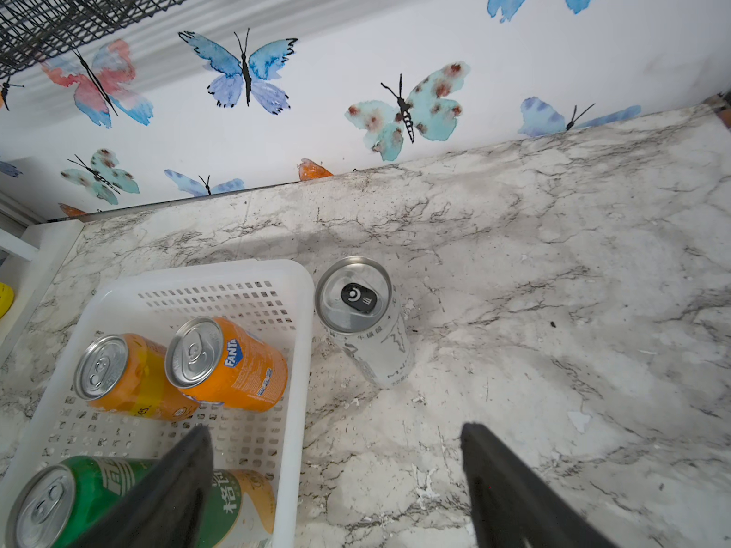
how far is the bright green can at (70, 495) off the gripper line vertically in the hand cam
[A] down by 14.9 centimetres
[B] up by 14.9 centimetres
[A]
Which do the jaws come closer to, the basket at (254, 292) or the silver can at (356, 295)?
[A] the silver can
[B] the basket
[A]
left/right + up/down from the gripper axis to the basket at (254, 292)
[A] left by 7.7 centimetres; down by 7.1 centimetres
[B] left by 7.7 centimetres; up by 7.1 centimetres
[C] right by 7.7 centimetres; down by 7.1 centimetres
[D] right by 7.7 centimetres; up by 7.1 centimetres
[A]
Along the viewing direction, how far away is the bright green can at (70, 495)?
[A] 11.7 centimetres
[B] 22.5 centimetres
[B]
